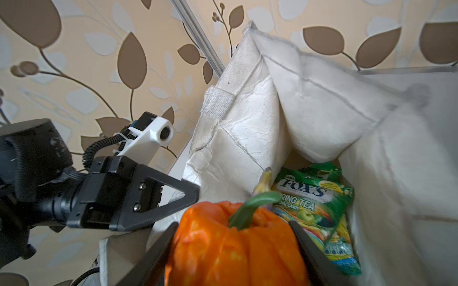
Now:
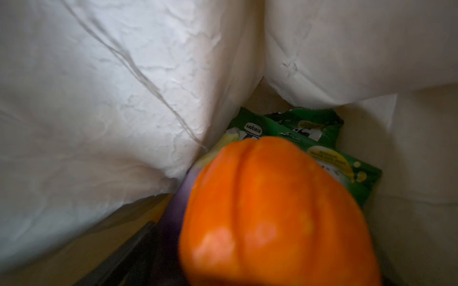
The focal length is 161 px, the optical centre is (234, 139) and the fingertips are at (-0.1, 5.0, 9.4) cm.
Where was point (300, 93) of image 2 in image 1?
[311, 155]
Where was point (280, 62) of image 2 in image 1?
[297, 143]
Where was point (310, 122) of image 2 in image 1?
[323, 171]
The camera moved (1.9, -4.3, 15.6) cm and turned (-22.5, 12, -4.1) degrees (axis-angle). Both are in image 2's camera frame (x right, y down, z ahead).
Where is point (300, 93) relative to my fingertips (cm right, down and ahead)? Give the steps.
Same point in image 1: (311, 155)
Lens distortion: small
Corrected for the turn = (311, 155) rotated by (22.5, -12, 4.1) degrees = (275, 96)
Shift in x = 275 − 300 = -25 px
Pixels from centre = 275 − 234 = 41 px
Depth = (focal length × move right − pixels from centre × move ahead) ÷ shift = (161 × 1.9 − 41 × 15.6) ÷ (-25) = (305.9 − 639.6) ÷ (-25) = -333.7 ÷ (-25) = 13.3 cm
Right of the camera ≈ 5.5 cm
Down from the camera ≈ -3.6 cm
From the fingertips = (right, down, depth) − fingertips = (5.5, -3.6, 13.3) − (-0.1, 5.0, 9.4) = (5.6, -8.6, 3.9) cm
Between the fingers? no
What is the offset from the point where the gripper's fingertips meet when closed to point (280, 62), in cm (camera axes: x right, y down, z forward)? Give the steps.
Same point in image 1: (297, 143)
Lens distortion: small, but non-square pixels can throw off triangulation
Depth ≈ 11.2 cm
Right of the camera ≈ 3.2 cm
Down from the camera ≈ -5.0 cm
From the fingertips = (right, down, depth) − fingertips = (3.2, -5.0, 11.2) − (-0.1, 5.0, 9.4) = (3.3, -10.0, 1.8) cm
Between the fingers? no
